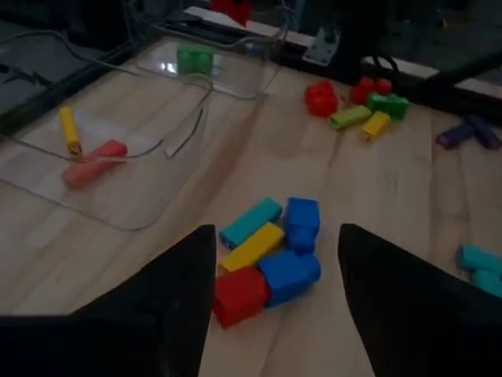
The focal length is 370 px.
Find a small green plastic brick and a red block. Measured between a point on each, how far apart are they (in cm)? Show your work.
Small green plastic brick: pixel (354, 115), depth: about 56.8 cm
Red block: pixel (242, 286), depth: about 30.8 cm
Offset across the image: about 25.7 cm
Depth offset = 56.8 - 30.8 = 26.0 cm
Straight-line distance = sqrt(offset across the image^2 + depth offset^2) = sqrt(25.7^2 + 26.0^2) = 36.6 cm
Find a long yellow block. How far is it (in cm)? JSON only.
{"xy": [262, 243], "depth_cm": 36.3}
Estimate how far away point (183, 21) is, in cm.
75.4
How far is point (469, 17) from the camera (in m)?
3.871
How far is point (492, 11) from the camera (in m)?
4.123
